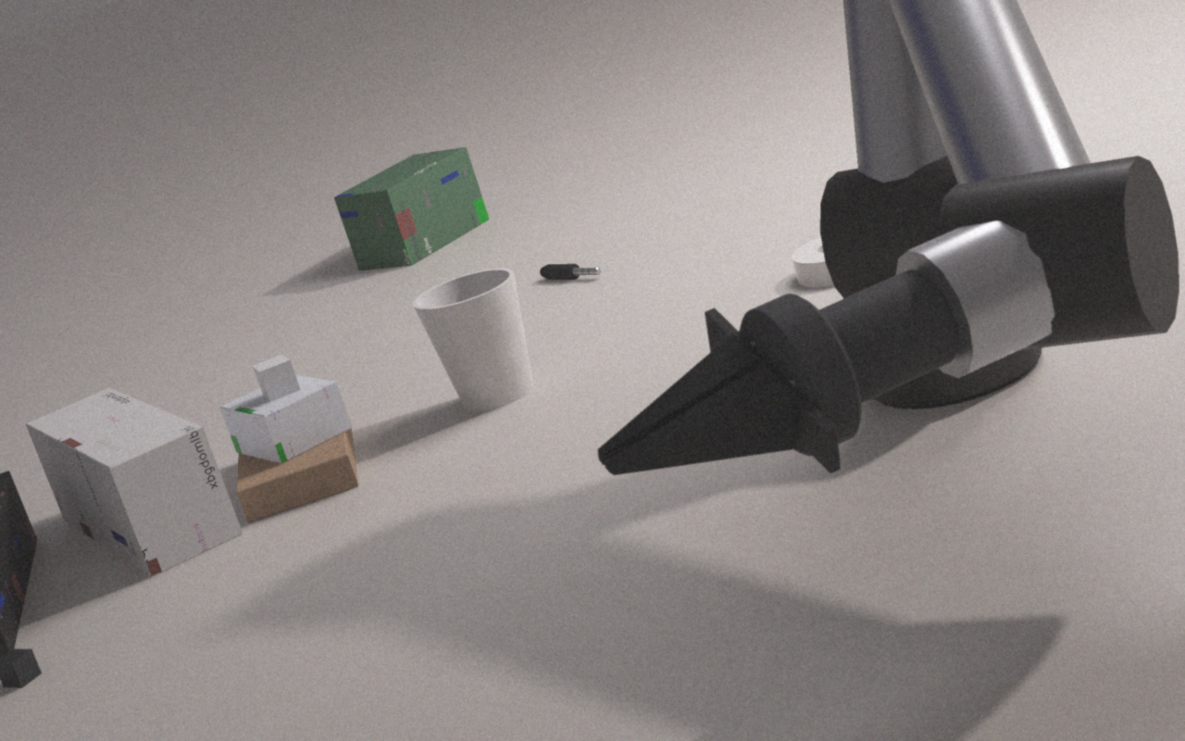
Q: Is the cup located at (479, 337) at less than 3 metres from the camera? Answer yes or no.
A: Yes.
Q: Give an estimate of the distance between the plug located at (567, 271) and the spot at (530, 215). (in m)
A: 0.28
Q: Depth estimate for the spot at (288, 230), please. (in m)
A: 2.35
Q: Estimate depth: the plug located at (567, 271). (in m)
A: 1.80
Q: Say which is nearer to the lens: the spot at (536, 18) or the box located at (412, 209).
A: box located at (412, 209)
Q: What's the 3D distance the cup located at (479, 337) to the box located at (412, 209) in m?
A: 0.53
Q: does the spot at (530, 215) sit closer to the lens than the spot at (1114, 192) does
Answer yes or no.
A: No.
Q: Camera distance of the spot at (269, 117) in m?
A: 3.16
